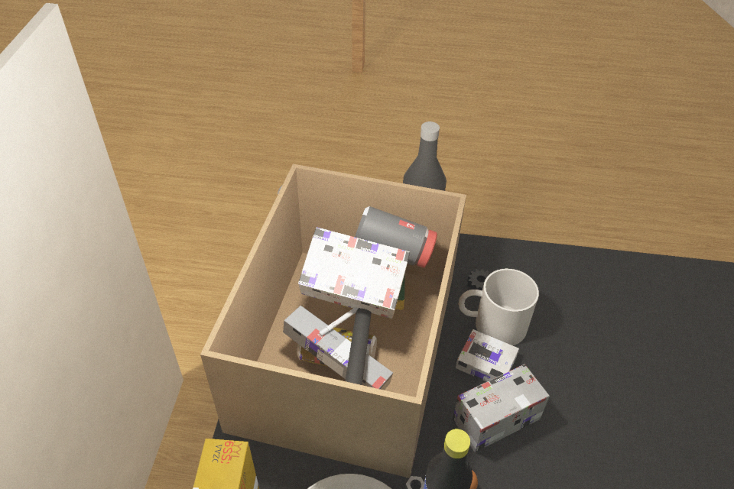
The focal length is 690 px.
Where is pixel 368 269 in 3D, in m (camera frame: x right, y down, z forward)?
(0.002, 0.039, 1.079)

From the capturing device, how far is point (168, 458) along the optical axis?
183.0cm

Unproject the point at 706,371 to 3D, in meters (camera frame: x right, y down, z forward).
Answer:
(0.577, 0.217, 1.177)

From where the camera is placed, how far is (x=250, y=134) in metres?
2.748

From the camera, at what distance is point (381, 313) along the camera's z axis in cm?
110.4

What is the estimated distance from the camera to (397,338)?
3.964 ft

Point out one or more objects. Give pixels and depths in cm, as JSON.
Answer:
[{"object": "box", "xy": [353, 272], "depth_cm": 107.7}, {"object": "mug", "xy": [507, 296], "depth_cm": 123.9}]

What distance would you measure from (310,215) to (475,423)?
47.5cm

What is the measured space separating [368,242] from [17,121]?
56.9 centimetres

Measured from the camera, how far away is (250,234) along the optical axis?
2.381m

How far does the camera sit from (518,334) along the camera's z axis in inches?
46.54

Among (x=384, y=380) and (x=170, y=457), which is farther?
(x=170, y=457)

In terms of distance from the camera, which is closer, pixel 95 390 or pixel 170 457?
pixel 95 390

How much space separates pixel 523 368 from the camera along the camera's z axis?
1.087 m

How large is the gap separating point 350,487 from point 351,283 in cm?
30.1

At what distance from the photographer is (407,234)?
3.652 ft

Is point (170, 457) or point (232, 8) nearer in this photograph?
point (170, 457)

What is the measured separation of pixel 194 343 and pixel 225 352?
1.133m
